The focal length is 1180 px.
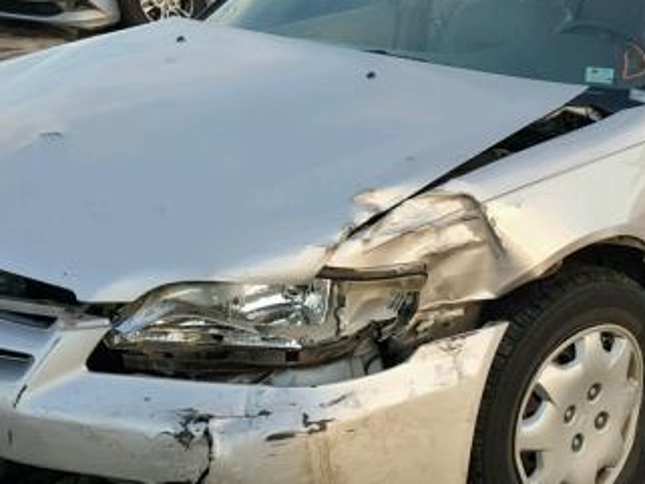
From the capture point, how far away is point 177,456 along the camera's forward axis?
90.1 inches

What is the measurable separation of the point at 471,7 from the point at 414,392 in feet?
5.28

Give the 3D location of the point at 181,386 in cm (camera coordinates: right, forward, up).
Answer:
(-27, 233, -28)

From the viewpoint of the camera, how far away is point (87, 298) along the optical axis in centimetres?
237

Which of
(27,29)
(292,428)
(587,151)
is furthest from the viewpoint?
(27,29)

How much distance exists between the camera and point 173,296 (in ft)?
7.84

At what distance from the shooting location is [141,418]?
7.55 ft

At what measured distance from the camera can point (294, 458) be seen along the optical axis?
2.28m

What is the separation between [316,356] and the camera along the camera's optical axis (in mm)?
2378

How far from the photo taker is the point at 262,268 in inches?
93.1

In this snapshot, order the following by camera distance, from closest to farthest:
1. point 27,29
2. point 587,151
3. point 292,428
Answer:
point 292,428, point 587,151, point 27,29

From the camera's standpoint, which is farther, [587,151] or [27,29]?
[27,29]

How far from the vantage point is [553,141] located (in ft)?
9.26

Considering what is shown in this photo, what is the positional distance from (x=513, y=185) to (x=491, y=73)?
740mm

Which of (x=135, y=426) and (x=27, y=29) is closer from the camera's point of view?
(x=135, y=426)

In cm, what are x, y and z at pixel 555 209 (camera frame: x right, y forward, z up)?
(53, 269, 7)

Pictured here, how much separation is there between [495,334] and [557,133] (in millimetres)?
680

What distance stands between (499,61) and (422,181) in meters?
0.93

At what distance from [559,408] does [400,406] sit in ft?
1.79

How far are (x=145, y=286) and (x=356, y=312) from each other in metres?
0.43

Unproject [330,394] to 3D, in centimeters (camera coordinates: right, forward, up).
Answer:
(2, 231, -30)

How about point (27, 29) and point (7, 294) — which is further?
point (27, 29)

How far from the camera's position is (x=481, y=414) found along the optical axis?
2.55 metres
